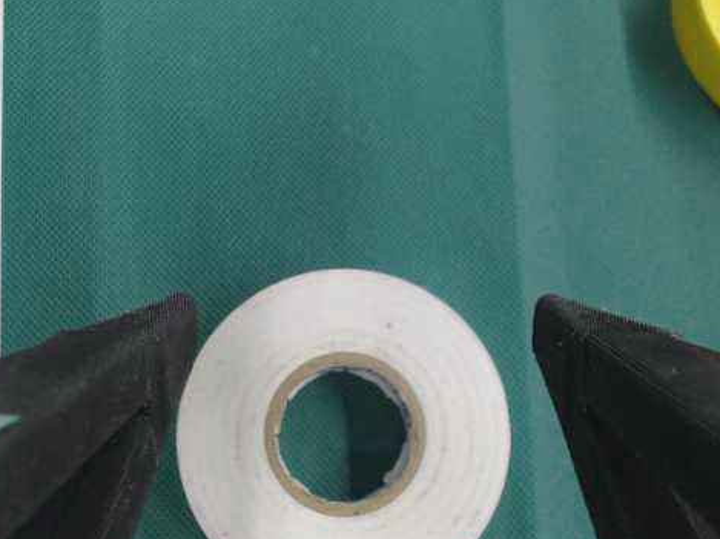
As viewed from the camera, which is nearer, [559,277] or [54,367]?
[54,367]

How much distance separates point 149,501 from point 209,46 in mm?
116

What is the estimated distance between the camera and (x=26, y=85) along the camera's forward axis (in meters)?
0.25

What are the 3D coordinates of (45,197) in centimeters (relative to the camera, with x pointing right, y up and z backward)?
(-7.9, 1.8, -24.2)

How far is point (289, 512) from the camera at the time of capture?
21.5 centimetres

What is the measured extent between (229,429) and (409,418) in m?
0.04

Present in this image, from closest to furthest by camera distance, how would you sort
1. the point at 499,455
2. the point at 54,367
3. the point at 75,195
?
the point at 54,367
the point at 499,455
the point at 75,195

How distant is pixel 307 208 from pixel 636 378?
143 millimetres

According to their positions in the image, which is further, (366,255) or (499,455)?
(366,255)

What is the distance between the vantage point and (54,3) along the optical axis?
0.828 ft

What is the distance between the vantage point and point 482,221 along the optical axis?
0.825 ft

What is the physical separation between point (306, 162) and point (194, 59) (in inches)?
1.57

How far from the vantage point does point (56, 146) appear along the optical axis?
0.24m

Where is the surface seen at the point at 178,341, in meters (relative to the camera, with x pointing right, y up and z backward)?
(-0.029, -0.012, -0.158)

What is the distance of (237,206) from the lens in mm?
246

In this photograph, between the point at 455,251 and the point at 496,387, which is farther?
the point at 455,251

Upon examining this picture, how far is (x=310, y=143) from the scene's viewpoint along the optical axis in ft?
0.82

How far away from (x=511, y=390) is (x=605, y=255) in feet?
0.14

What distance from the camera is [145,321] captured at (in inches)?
5.70

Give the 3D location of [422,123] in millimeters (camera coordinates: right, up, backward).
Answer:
(16, 38, -255)

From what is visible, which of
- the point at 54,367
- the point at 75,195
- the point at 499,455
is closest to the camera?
the point at 54,367

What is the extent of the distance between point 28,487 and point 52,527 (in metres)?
0.03

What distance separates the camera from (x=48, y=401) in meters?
0.11
